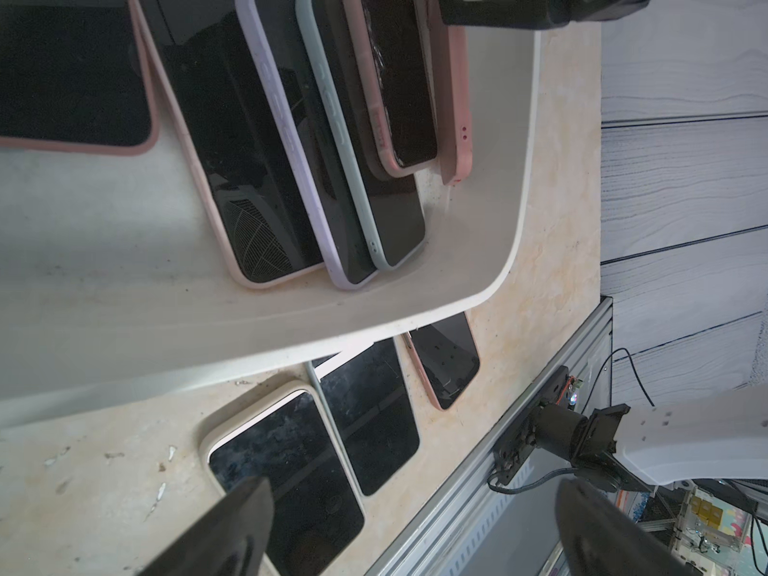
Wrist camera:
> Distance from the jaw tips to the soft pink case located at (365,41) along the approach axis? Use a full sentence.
The gripper's remaining advance to be level with the soft pink case located at (365,41) is 15.5 cm.
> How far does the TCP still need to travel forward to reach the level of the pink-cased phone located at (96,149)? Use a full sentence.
Along the tool axis, the pink-cased phone located at (96,149) sits beyond the tool tip by 8.6 cm.
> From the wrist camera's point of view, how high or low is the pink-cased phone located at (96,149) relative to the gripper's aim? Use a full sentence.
In the wrist camera image, the vertical offset of the pink-cased phone located at (96,149) from the gripper's pointing line is 8.1 cm up.
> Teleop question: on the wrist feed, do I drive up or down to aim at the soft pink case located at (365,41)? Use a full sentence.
To be aimed dead at the soft pink case located at (365,41), I should move in my camera view up.
